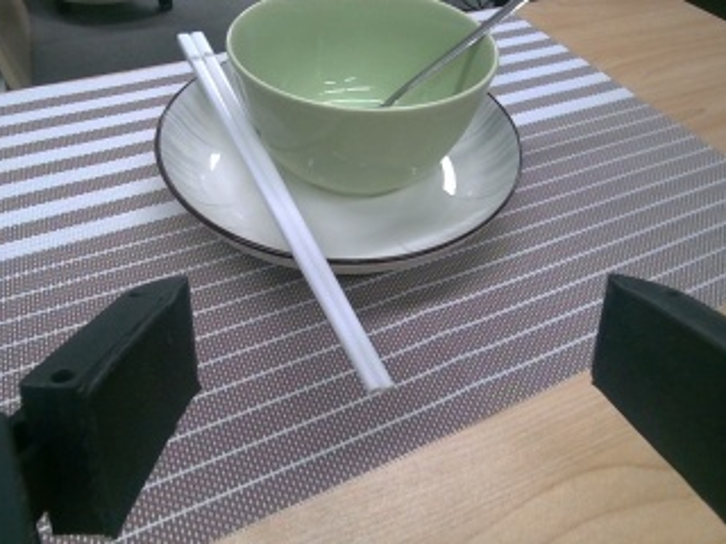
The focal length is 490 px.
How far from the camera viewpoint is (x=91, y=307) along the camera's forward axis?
206 millimetres

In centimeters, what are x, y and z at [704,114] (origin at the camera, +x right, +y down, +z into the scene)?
(22.7, -10.5, 33.5)

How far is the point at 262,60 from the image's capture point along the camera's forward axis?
0.800ft

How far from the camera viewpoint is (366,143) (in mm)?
198

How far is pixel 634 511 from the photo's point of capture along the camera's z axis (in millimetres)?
170

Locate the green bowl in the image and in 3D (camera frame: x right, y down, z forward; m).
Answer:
(361, 96), at (-0.001, -0.099, 0.278)

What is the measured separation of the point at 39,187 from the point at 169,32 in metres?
1.532

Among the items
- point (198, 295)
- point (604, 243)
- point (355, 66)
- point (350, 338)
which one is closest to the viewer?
point (350, 338)

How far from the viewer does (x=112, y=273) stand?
0.219 meters

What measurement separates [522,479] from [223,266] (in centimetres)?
15.1

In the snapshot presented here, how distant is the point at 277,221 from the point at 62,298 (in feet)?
0.337

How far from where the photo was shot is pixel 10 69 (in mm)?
1163

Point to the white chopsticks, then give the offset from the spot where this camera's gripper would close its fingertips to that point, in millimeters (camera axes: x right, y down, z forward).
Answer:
[282,205], offset (-38, -35, 85)

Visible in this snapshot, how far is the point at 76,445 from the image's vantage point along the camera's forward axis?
0.061 m

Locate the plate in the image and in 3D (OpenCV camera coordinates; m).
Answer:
[203, 189], at (-0.079, -0.041, 0.239)

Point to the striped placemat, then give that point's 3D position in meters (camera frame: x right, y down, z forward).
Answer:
(32,227), at (-0.161, -0.022, 0.232)

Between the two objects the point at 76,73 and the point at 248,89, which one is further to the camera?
the point at 76,73

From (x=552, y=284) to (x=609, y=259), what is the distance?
0.037 m

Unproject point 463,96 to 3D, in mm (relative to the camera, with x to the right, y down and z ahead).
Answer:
(39, -68, 192)

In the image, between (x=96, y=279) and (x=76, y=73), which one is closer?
(x=96, y=279)

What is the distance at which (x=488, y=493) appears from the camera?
17.1 centimetres

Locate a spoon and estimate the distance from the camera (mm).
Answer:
(441, 62), 237 mm
